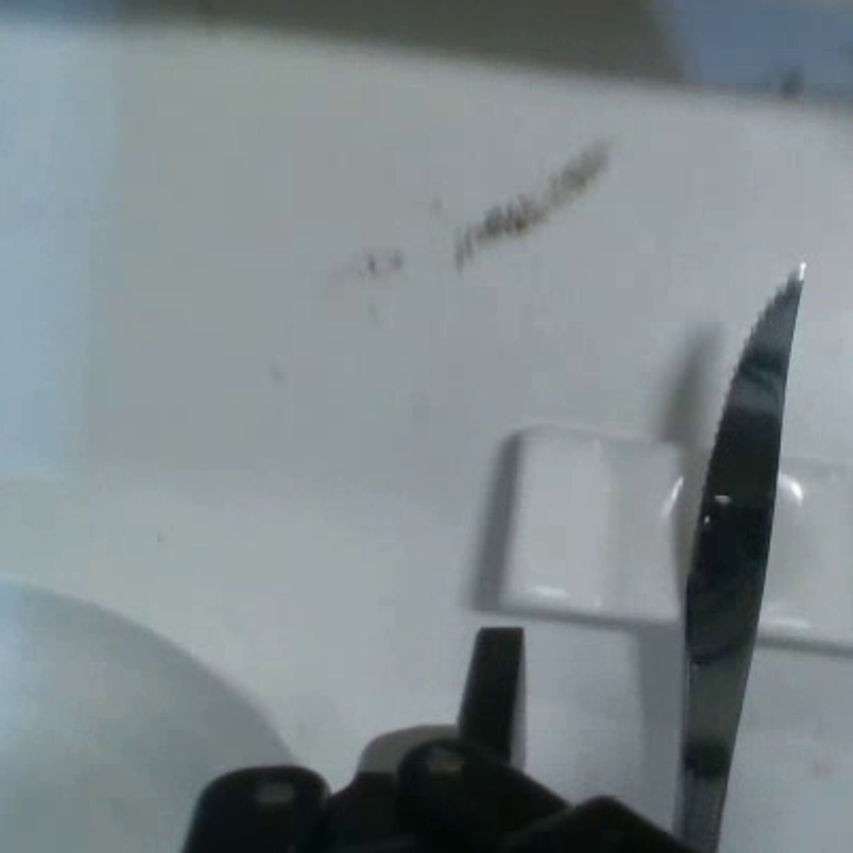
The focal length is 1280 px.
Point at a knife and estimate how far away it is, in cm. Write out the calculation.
Position in the image: (734, 524)
Edges: (691, 551), (767, 562)
Size in pixels = √((767 − 691)² + (562 − 551)²) = 77 px
Real size ≈ 1.6 cm
Depth = focal length × real size / size in pixels = 1280 × 1.6 / 77 = 26.6 cm
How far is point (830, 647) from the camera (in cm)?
28.4
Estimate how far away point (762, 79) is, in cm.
30.5
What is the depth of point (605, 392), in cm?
29.4
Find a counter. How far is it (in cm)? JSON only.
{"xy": [505, 211], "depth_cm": 29.6}
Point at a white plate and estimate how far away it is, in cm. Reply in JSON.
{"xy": [35, 756], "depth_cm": 26.8}
